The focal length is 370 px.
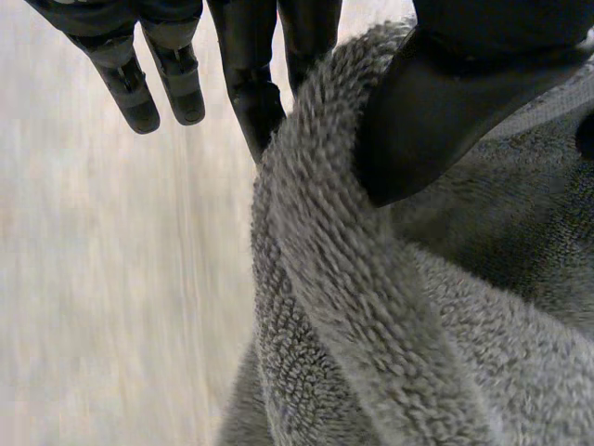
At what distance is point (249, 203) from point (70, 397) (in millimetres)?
394

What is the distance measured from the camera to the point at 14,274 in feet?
1.658

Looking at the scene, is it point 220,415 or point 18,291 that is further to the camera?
point 220,415

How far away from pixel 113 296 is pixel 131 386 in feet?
0.450

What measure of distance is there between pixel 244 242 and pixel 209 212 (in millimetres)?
80

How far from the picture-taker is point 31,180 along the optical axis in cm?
52.9

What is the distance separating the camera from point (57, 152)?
547 mm

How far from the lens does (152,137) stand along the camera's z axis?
60.5 cm

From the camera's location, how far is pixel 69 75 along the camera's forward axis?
0.567 metres

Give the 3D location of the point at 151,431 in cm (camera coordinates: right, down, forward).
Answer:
(-22.0, 30.9, 54.3)

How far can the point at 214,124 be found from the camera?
650 mm

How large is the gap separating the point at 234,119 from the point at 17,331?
46.6cm

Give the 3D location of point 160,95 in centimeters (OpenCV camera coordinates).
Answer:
(-23.6, -22.4, 61.9)

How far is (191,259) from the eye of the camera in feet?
1.977

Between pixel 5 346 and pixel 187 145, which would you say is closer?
pixel 5 346

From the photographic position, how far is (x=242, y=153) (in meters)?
0.664

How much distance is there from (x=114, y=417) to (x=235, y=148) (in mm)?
467

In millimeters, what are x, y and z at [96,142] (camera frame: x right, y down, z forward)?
(-317, -132, 571)

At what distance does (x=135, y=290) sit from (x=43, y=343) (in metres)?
0.137

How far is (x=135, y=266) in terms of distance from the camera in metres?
0.568
